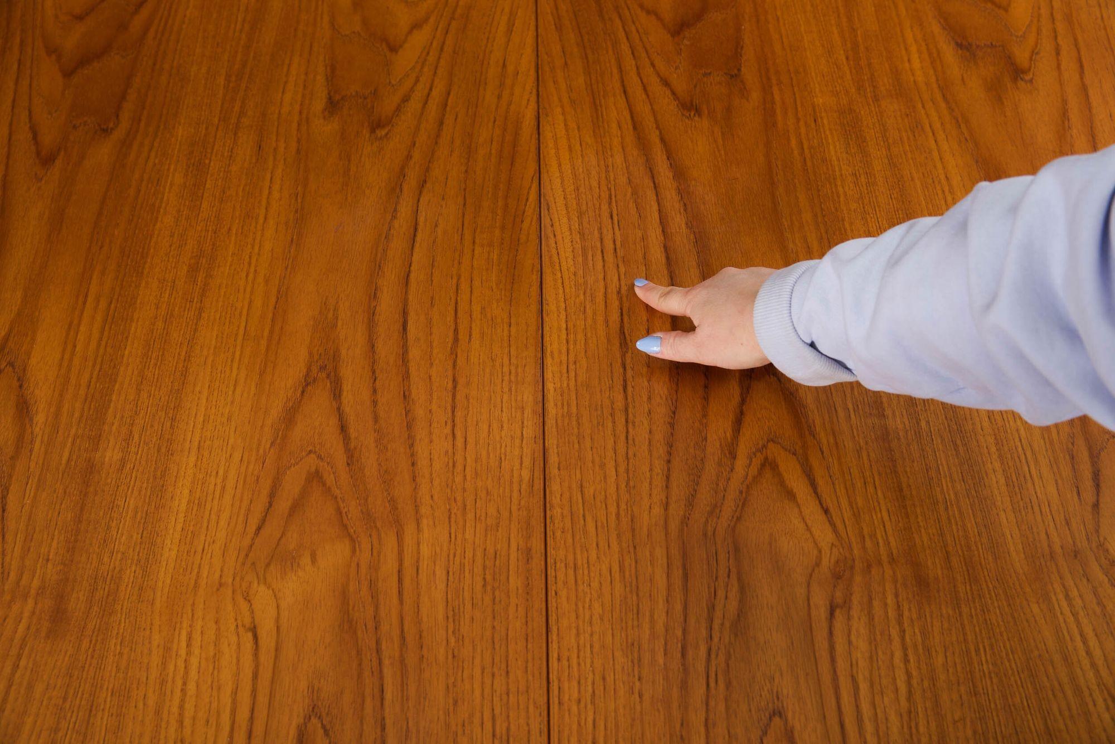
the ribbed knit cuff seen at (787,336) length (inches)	3.5
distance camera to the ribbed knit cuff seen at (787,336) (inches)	26.8
